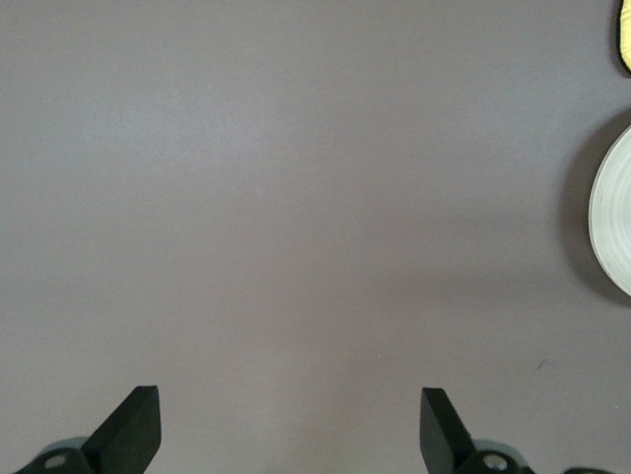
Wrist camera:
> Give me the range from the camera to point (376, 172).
Somewhere near 62.4 centimeters.
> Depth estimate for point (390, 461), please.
Close to 69.8 centimeters.
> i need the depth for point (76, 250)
That's 66.1 centimeters.
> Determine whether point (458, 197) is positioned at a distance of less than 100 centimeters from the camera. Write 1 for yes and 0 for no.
1
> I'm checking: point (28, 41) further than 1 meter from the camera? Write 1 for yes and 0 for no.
0
